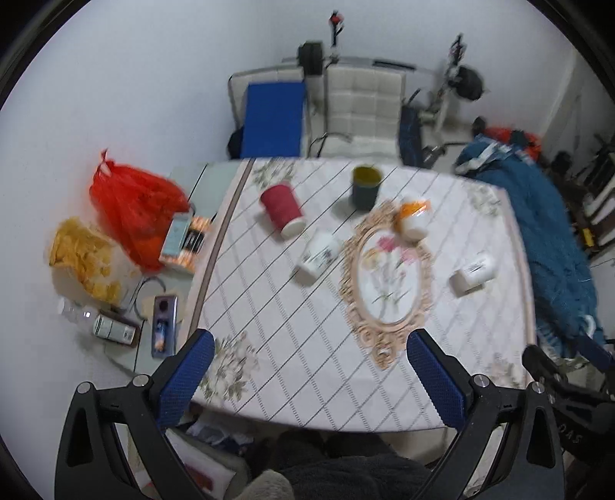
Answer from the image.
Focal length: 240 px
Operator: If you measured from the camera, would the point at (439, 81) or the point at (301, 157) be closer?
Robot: Should be the point at (301, 157).
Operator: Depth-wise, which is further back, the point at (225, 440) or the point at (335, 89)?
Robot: The point at (335, 89), by depth.
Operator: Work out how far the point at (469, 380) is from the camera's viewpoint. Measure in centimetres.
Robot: I'd estimate 6.9 cm.
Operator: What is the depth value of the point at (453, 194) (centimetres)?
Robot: I'd estimate 59.4 cm.
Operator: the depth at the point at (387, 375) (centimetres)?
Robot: Depth: 41.3 cm.
